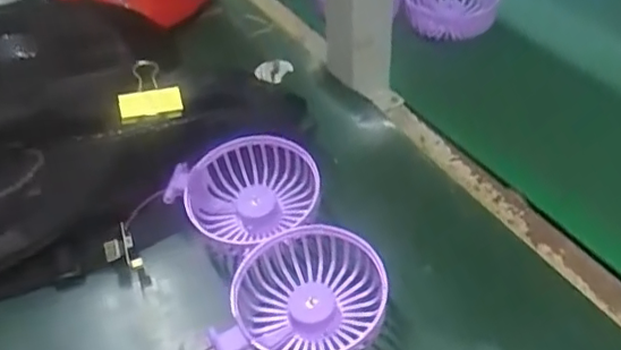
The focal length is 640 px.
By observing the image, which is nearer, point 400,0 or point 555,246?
point 555,246

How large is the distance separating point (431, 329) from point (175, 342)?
0.154 metres

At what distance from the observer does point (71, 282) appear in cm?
42.4

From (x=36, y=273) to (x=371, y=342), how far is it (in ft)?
0.734

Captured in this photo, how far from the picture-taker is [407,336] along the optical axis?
0.378 m

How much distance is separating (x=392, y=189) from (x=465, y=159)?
2.52 inches

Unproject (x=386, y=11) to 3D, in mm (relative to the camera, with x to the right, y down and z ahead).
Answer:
(58, -123, 480)

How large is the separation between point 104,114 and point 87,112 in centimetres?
1.3

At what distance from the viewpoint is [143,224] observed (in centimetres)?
44.0

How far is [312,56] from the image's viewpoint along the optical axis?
0.567 meters

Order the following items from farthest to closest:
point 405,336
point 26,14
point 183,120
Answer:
point 26,14 → point 183,120 → point 405,336

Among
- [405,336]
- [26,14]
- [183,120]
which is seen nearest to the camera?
[405,336]

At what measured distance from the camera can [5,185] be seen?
16.58 inches

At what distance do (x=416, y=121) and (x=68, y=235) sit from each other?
271 mm

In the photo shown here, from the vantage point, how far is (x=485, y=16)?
0.595 m

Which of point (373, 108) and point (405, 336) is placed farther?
point (373, 108)

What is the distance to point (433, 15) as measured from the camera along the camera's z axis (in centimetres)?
59.7

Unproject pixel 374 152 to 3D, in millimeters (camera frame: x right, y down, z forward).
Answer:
(49, -17, 492)

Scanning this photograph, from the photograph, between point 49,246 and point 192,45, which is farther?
point 192,45

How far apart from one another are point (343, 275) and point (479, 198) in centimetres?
11.9

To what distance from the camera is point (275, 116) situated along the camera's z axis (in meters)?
0.464

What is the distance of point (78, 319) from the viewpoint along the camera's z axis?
16.13 inches

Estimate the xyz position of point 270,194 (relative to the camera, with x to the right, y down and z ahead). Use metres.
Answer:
(-0.028, 0.013, 0.441)
